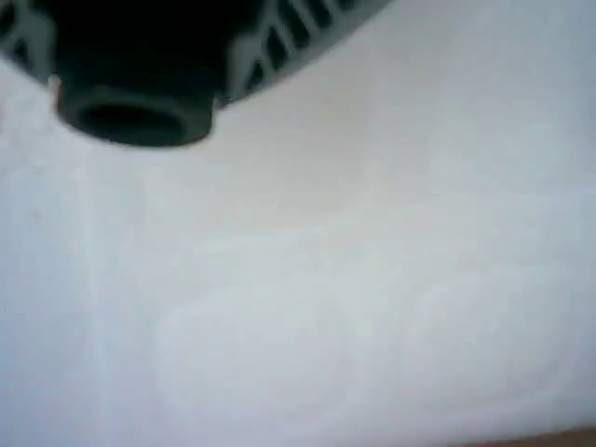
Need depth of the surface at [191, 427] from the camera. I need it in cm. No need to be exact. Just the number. 17
